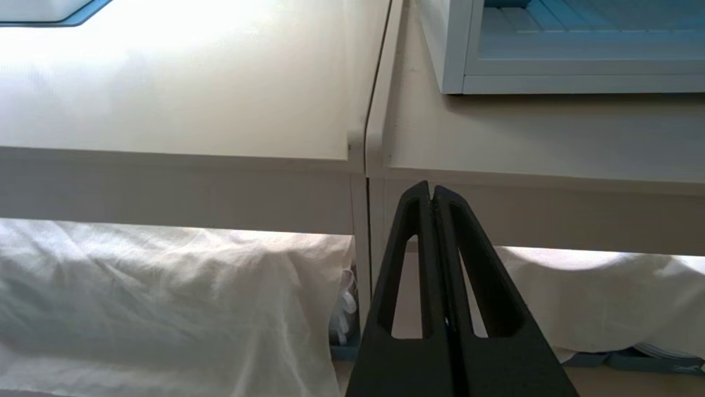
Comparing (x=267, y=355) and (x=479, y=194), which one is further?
(x=267, y=355)

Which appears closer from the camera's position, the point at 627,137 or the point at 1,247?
the point at 627,137

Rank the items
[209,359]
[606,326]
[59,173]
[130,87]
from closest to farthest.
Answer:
[59,173], [130,87], [606,326], [209,359]

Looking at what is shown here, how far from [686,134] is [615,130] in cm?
7.1

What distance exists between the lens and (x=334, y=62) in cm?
57.7

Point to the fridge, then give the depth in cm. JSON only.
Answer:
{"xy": [462, 45], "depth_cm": 44.7}

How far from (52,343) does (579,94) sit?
925 mm

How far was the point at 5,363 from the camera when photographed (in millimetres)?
839

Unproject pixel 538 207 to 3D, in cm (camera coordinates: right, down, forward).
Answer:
(17.3, 0.9, 41.9)

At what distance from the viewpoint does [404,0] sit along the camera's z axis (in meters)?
0.72

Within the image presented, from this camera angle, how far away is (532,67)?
0.46m

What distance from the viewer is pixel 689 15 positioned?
0.53 metres

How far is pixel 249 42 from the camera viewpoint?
2.082 feet

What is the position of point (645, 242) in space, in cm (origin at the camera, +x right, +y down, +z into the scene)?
(28.9, 4.4, 43.3)

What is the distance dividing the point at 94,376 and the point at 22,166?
495mm

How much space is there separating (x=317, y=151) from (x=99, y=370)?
25.72 inches

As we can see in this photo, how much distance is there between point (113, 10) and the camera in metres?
0.75

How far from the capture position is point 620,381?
746 millimetres
